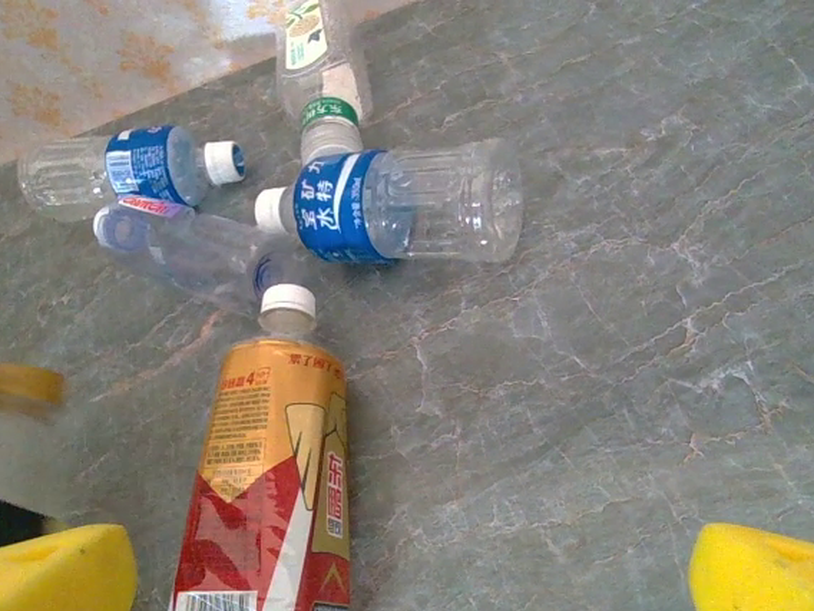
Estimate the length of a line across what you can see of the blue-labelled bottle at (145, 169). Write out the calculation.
Real size ≈ 16.3 cm
Opposite edges: (20, 186), (242, 157)
Apparent size = √((242 - 20)² + (186 - 157)²) = 224 px
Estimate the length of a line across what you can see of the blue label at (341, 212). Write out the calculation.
Real size ≈ 5.8 cm
Opposite edges: (336, 155), (346, 261)
Apparent size = √((346 - 336)² + (261 - 155)²) = 106 px
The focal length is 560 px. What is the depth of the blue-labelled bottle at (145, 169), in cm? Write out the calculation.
Distance from the camera = focal length × real size / apparent size = 560 × 16.3 / 224 = 40.8 cm
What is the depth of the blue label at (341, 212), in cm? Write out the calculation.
Distance from the camera = focal length × real size / apparent size = 560 × 5.8 / 106 = 30.6 cm
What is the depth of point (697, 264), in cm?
27.8
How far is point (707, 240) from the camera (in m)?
0.28
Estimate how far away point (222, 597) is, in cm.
22.5
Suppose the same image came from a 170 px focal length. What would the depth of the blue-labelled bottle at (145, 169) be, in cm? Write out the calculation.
Distance from the camera = focal length × real size / apparent size = 170 × 16.3 / 224 = 12.4 cm
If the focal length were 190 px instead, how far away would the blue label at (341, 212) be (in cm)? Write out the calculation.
Distance from the camera = focal length × real size / apparent size = 190 × 5.8 / 106 = 10.4 cm
